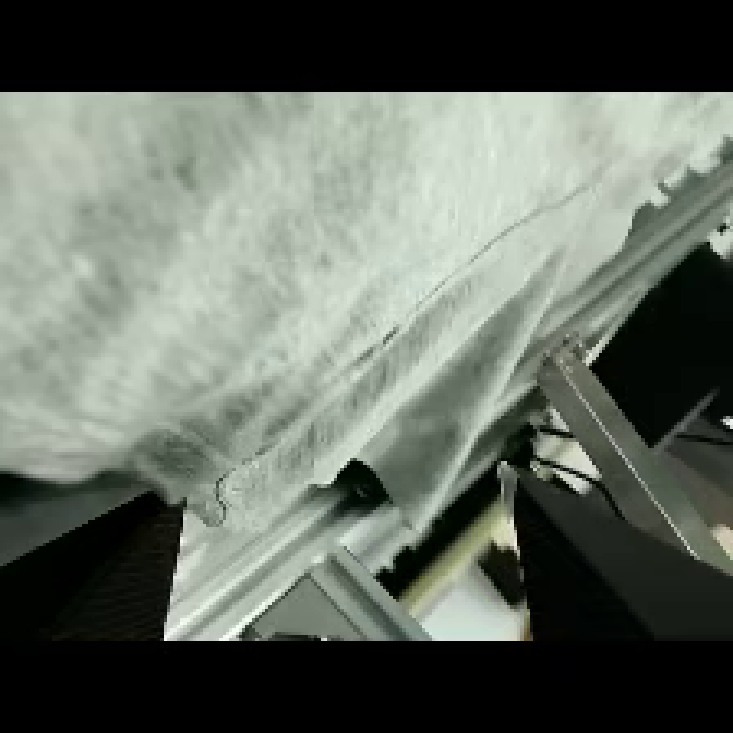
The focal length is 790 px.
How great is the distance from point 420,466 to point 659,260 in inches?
10.67

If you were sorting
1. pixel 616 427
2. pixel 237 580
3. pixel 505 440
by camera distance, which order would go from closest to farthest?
1. pixel 237 580
2. pixel 616 427
3. pixel 505 440

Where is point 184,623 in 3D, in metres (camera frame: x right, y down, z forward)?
(-0.052, 0.082, 0.263)

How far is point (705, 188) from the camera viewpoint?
0.549 m

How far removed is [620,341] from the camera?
0.534 metres

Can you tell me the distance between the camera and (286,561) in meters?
0.286

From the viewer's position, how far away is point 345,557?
29.5 cm

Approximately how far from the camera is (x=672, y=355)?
0.512 metres

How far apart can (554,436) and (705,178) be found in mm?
212

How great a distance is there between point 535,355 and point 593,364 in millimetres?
172

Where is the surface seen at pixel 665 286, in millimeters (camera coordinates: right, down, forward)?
(210, -60, 510)

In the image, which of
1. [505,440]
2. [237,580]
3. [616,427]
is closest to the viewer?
[237,580]

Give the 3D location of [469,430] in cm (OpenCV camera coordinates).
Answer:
(4.9, 2.0, 30.3)

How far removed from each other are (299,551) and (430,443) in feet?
0.211

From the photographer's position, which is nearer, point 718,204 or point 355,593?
point 355,593

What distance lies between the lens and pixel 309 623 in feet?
0.910

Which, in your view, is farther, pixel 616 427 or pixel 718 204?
pixel 718 204

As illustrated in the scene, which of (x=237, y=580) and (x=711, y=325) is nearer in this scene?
(x=237, y=580)

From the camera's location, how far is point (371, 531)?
32.2 centimetres

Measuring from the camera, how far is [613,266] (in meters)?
0.472

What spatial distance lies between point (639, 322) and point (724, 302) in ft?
0.171

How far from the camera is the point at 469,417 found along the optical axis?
0.301m

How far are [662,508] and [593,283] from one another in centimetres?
14.5
